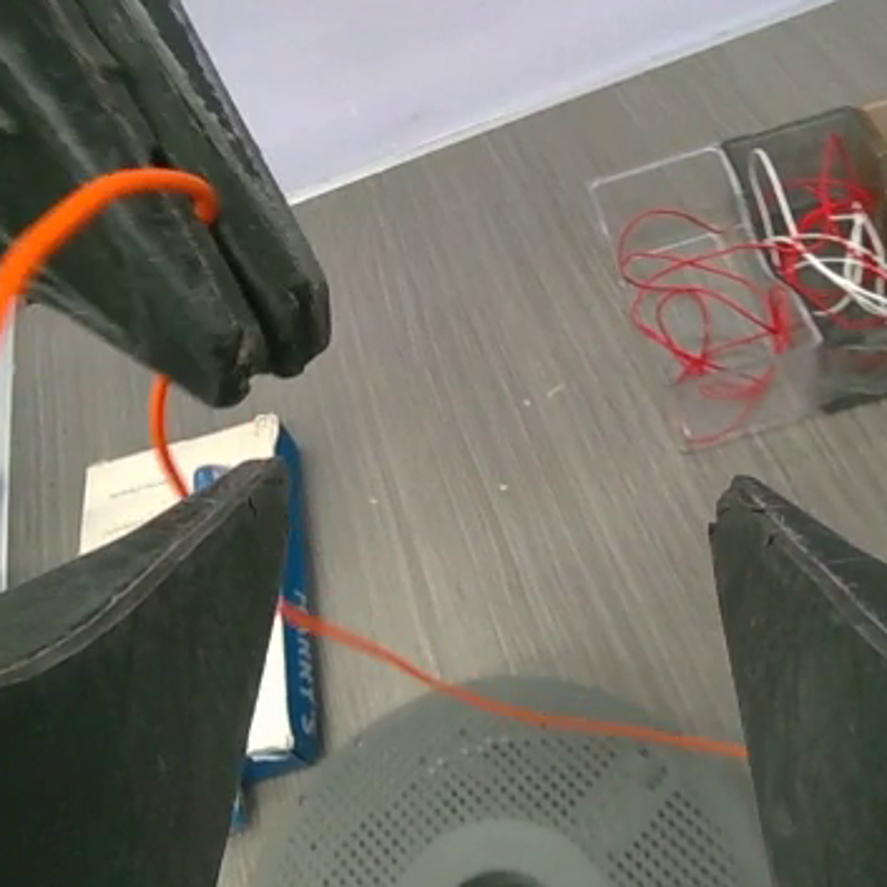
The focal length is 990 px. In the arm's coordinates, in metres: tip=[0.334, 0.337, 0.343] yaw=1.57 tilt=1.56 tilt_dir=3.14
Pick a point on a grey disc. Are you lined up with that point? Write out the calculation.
Grey disc: pixel (451, 812)
Spot straight below the gripper: (631, 880)
Offset right in the image ≈ -0.067 m
Offset up in the image ≈ 0.027 m
Image right, in the arm's axes = (cos(yaw), sin(yaw)) = (cos(1.57), sin(1.57)) = (0.001, 1.000)
Image up, in the arm's axes = (-sin(yaw), cos(yaw)) = (-1.000, 0.001)
Move = offset right × image right + offset up × image up = -0.067 × (0.001, 1.000) + 0.027 × (-1.000, 0.001) = (-0.027, -0.067) m
Target = tip + move = (0.334, 0.337) + (-0.027, -0.067) = (0.307, 0.270) m
Distance to move = √((-0.027)² + (-0.067)²) = 0.072 m
Lined up (within 0.02 m)? 0.072 ≥ 0.02, so no
